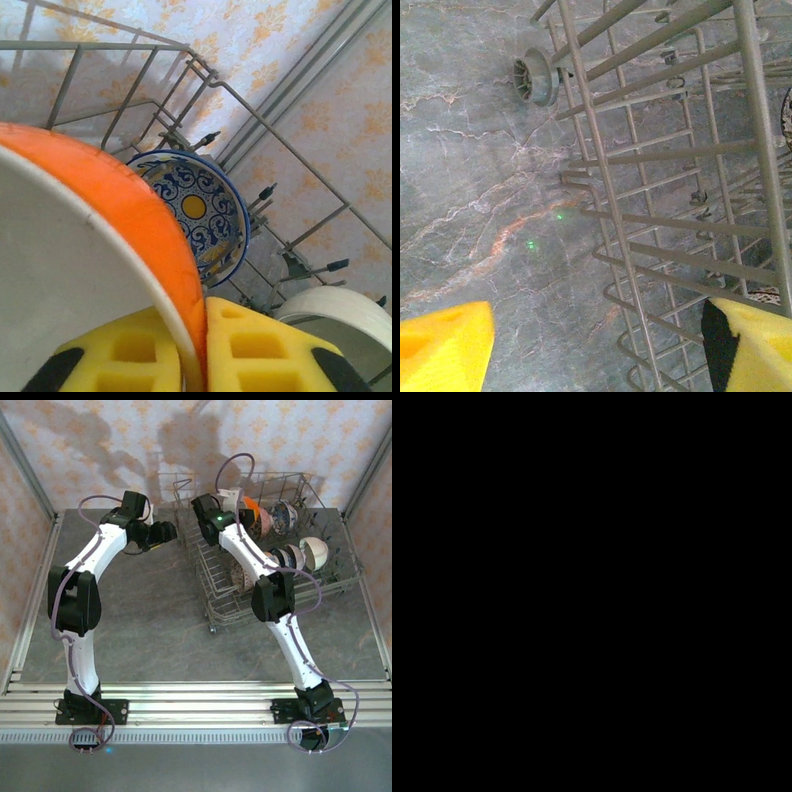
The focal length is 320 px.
<question>Report the depth value at point (x=258, y=268). In centimetres, please. Just the number.</question>
<answer>43.1</answer>
<question>how far is it the blue-and-yellow patterned bowl at pixel (x=193, y=208) to the orange bowl at pixel (x=121, y=196)
In centimetres, please. Just the number.</question>
<answer>22.6</answer>
<question>What is the distance between the camera and the orange bowl at pixel (x=121, y=196), in centimetres? Just the number.</question>
<answer>7.2</answer>
